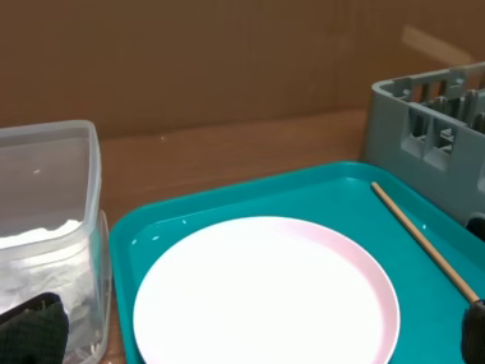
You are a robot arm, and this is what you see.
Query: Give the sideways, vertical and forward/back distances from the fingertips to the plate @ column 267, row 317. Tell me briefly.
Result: 0.1cm to the right, 15.7cm down and 15.3cm forward, gripper frame.
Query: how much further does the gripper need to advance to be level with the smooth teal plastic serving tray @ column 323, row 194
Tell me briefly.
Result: About 32.3cm.
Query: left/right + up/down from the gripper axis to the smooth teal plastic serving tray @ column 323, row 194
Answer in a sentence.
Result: In the gripper's frame, pointing the fingers straight at the smooth teal plastic serving tray @ column 323, row 194 calls for a shift of 6.1cm to the right and 15.1cm down.
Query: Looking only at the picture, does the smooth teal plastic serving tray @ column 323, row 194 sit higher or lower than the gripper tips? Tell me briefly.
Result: The smooth teal plastic serving tray @ column 323, row 194 is higher in the picture.
